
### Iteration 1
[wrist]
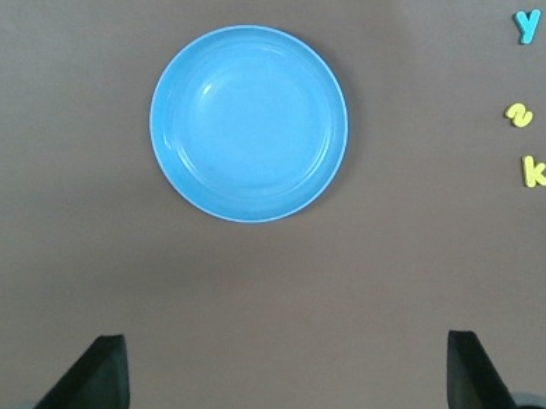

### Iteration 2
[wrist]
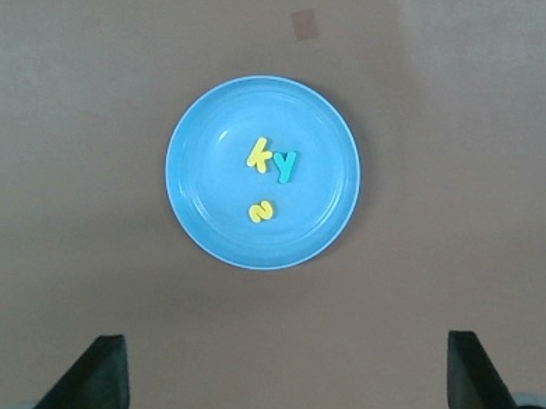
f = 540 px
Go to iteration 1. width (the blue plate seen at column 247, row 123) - 19.9 cm
